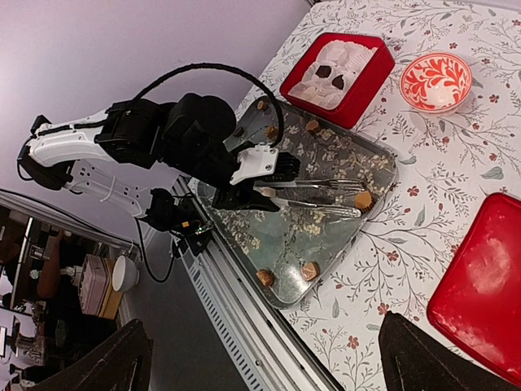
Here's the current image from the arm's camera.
1. which way should the red lid move sideways to be horizontally centered in the image? one word please.
left
2. Which direction, right or left, gets the red lid over to the tray seen at [278, 242]?
left
3. If someone dragged the tray seen at [278, 242] to the red lid, would that drag bring the object closer to the camera or farther from it?
closer
4. From what you can see on screen, is the tray seen at [278, 242] up or down from the red lid?
up
